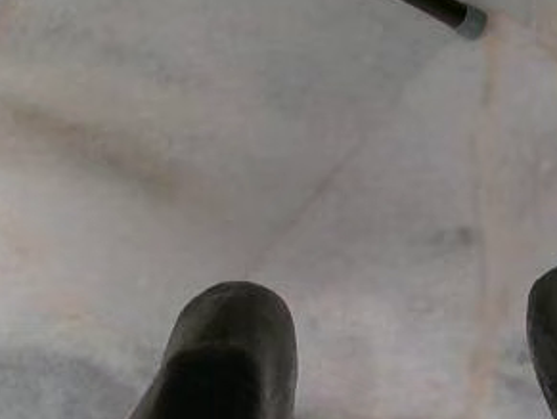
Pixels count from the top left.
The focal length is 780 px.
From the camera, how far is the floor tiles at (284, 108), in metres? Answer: Depth: 0.689 metres.
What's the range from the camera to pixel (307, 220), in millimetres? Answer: Its depth is about 673 millimetres.
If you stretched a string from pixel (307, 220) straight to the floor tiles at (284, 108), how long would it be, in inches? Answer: ~4.0 inches
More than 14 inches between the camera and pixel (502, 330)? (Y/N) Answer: Y
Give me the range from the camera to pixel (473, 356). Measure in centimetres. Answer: I'd say 64.2 centimetres.
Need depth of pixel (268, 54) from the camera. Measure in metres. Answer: About 0.696 metres.
